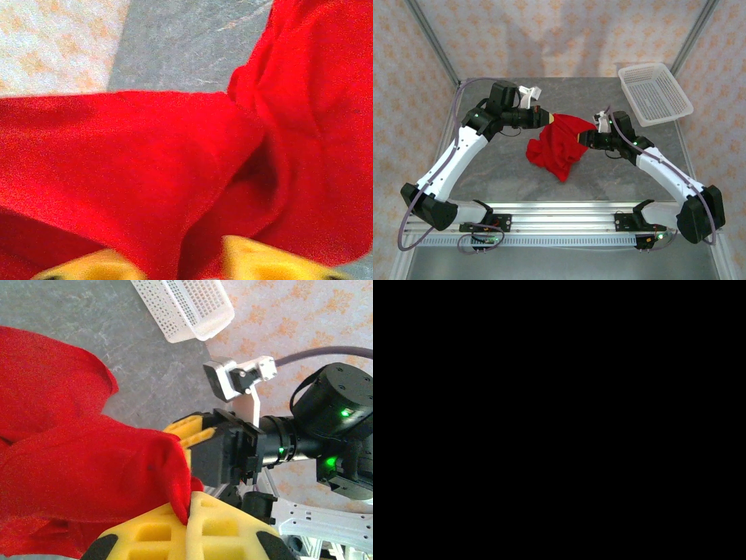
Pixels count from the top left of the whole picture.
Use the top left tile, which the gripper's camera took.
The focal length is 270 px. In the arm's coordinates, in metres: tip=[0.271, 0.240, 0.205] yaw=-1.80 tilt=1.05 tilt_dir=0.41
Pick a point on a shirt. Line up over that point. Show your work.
Shirt: pixel (141, 164)
Going straight down, the gripper lands at: (347, 239)
Gap right in the picture ≈ -0.017 m
Gap up in the picture ≈ 0.032 m
Picture right, in the arm's axes = (cos(yaw), sin(yaw)) = (cos(-1.80), sin(-1.80)) = (-0.227, -0.974)
Picture up, in the arm's axes = (-sin(yaw), cos(yaw)) = (0.974, -0.227)
Move = gap right * picture right + gap up * picture up = -0.017 * (-0.227, -0.974) + 0.032 * (0.974, -0.227) = (0.035, 0.009) m
Goal = tip + move = (0.271, 0.240) + (0.035, 0.009) = (0.306, 0.249) m
Distance to move = sqrt(0.035^2 + 0.009^2) = 0.036 m
Lined up to begin with (within 0.02 m)? 0.036 >= 0.02, so no
